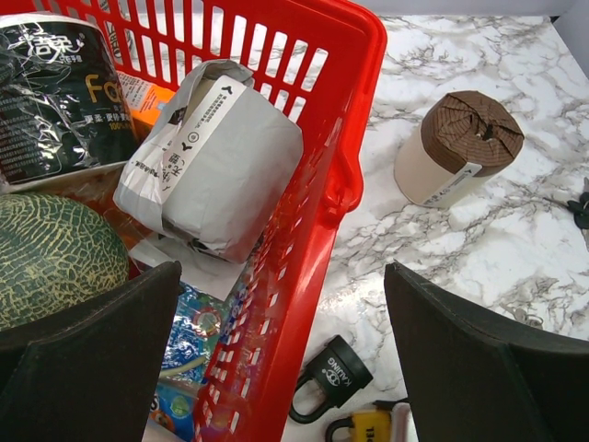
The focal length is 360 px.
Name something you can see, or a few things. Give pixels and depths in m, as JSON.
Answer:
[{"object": "grey packet", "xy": [221, 157], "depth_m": 0.249}, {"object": "melon", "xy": [46, 257], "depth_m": 0.217}]

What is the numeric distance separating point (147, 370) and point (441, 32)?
2.358ft

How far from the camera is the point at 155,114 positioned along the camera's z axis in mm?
326

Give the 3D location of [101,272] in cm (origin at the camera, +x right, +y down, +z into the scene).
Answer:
(-13.3, 3.2, 24.3)

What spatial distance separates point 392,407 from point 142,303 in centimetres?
31.4

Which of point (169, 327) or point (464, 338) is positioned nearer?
point (464, 338)

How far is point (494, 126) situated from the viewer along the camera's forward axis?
0.414 meters

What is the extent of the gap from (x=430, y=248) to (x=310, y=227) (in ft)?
1.073

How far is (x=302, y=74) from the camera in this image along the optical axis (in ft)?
0.941

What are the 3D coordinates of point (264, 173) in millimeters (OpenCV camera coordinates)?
(-24, -38, 264)

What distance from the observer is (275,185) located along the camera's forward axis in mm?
282

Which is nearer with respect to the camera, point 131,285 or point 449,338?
point 449,338

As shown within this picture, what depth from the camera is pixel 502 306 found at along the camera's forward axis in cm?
45.5

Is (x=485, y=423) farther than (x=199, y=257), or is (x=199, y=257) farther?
(x=199, y=257)

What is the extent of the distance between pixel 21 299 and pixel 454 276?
17.28 inches

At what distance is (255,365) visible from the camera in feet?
0.587

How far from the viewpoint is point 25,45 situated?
0.224m

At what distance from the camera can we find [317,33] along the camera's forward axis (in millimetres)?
254
